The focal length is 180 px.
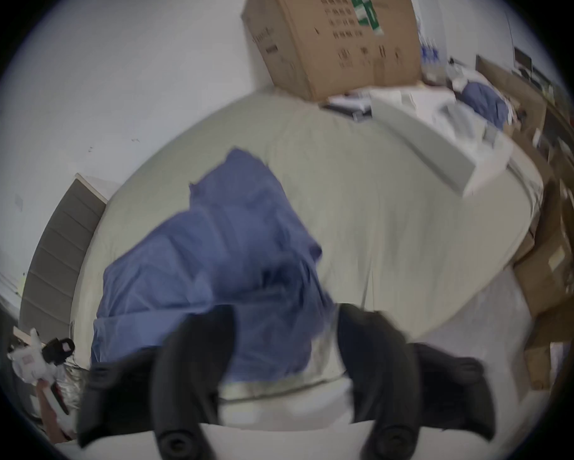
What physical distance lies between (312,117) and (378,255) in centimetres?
40.1

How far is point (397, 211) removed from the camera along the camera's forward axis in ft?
0.710

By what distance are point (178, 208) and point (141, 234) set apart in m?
0.153

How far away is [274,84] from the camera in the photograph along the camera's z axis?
79.0cm

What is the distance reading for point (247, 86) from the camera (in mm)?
804

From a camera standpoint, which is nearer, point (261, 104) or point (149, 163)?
point (261, 104)

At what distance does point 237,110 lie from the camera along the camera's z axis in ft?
2.212

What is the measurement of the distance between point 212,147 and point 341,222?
490 millimetres

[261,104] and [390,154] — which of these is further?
[261,104]

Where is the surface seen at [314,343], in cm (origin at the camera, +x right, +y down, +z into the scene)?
(3.1, 12.1, 16.6)

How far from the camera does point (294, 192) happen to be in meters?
0.288

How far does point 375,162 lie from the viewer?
0.273 meters

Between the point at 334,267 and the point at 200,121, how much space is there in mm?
1091

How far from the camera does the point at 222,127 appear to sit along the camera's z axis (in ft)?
1.946

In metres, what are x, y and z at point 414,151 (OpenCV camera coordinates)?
(0.238, -0.146, 0.260)

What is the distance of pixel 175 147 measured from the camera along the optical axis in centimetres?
71.0

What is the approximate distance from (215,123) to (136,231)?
1.874ft

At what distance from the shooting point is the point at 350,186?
0.261 metres

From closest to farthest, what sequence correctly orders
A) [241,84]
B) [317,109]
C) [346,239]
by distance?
[346,239] → [317,109] → [241,84]

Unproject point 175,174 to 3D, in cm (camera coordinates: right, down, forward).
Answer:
(-36.6, -18.3, 49.8)

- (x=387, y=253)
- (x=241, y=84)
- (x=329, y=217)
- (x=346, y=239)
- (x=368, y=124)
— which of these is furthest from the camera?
(x=241, y=84)

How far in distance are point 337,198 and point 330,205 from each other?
1.7 centimetres

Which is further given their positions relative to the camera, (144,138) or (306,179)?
(144,138)
